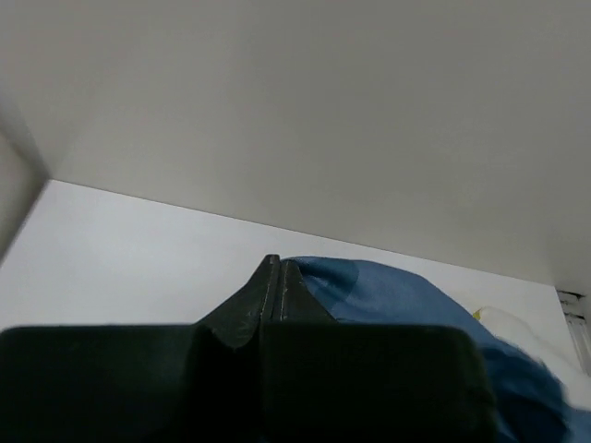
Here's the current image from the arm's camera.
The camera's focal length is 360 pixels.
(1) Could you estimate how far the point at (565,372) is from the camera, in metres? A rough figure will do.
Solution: 0.64 metres
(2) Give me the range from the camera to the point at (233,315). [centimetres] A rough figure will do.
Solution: 9 centimetres
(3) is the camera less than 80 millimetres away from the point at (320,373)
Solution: yes
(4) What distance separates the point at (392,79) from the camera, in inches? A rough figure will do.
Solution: 17 inches
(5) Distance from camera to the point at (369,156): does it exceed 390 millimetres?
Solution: yes
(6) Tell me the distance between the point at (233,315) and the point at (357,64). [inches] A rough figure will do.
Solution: 16 inches
